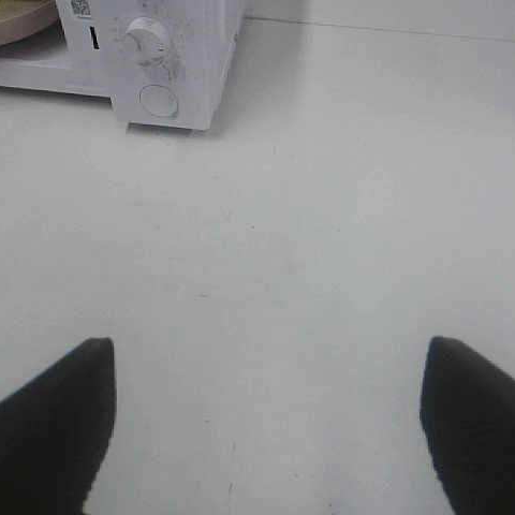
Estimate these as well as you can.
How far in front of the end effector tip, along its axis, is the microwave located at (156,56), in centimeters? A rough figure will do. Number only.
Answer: 37
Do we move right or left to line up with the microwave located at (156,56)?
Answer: left
